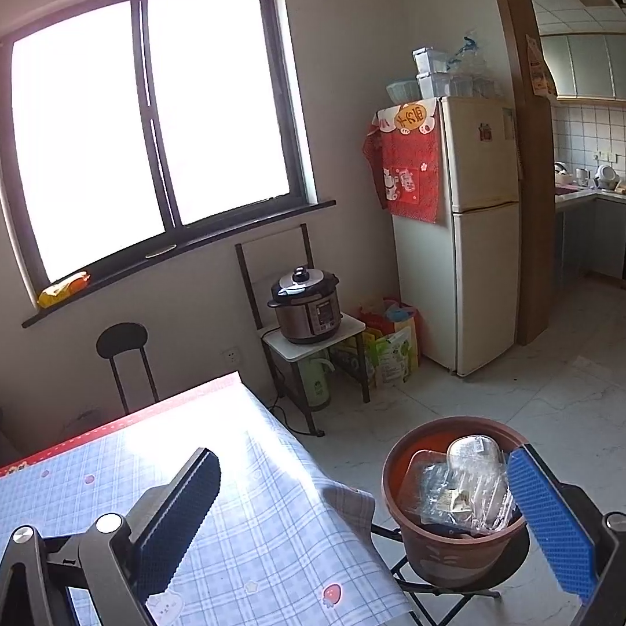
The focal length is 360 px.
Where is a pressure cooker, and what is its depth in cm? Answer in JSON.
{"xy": [306, 304], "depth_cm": 138.0}
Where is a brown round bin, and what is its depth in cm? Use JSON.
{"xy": [447, 563], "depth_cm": 48.6}
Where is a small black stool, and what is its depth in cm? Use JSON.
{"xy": [125, 336], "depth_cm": 115.6}
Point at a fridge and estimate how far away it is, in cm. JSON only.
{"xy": [457, 263], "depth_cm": 150.6}
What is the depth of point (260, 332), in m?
1.682
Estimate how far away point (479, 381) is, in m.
1.786
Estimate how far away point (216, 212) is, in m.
1.533
